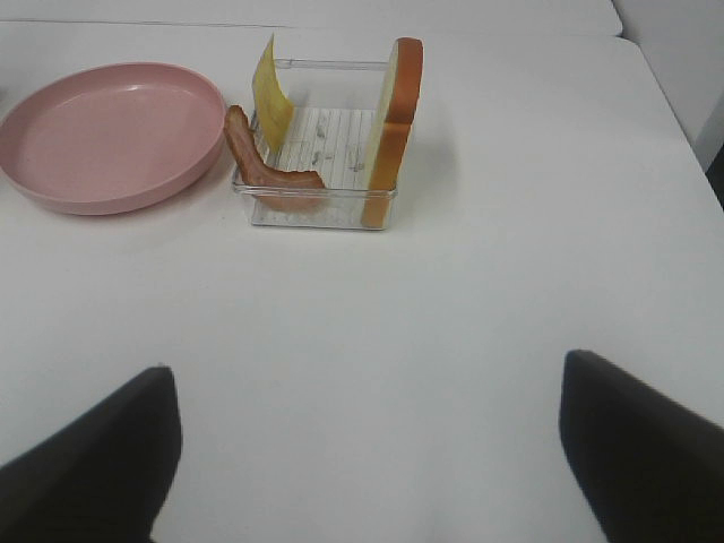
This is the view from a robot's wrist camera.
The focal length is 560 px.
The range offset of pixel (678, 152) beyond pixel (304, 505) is 205 mm.
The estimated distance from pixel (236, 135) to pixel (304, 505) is 275 mm.
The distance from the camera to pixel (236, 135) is 449 mm.
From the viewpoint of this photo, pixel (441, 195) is 504 mm away.
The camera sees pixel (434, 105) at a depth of 590 mm.
